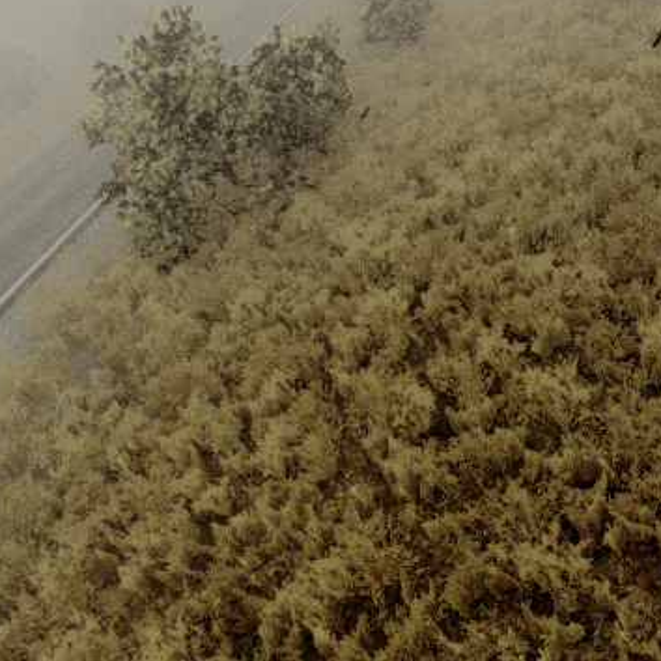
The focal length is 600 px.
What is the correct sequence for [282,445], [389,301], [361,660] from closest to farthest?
1. [361,660]
2. [282,445]
3. [389,301]

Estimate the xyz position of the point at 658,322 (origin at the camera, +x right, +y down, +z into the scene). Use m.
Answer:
(2.78, -0.10, 5.05)

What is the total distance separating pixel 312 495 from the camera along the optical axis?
231 inches

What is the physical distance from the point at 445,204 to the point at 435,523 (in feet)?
14.8

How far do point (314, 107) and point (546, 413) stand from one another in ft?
26.0

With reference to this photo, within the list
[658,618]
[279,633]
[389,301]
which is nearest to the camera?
[658,618]

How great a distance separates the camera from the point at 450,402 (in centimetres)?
612

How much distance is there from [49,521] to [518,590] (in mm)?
4969

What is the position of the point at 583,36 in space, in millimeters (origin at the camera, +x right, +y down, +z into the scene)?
(4760, -5530, 10443)

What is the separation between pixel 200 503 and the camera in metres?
5.89

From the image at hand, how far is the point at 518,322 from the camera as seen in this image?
6.12 m

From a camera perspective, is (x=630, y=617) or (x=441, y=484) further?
(x=441, y=484)

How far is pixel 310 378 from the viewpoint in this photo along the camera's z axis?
272 inches

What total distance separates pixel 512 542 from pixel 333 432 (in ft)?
6.82

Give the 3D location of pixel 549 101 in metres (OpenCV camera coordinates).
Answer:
(3.66, -3.82, 9.42)

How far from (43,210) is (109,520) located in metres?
10.6

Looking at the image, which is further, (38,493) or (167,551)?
(38,493)

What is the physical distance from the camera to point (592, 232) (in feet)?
22.0

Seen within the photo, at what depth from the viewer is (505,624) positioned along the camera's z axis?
454 centimetres

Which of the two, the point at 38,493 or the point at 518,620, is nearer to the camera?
the point at 518,620

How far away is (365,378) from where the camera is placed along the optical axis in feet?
20.5

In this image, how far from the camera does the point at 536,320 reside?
617 cm

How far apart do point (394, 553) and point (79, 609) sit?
9.46 feet
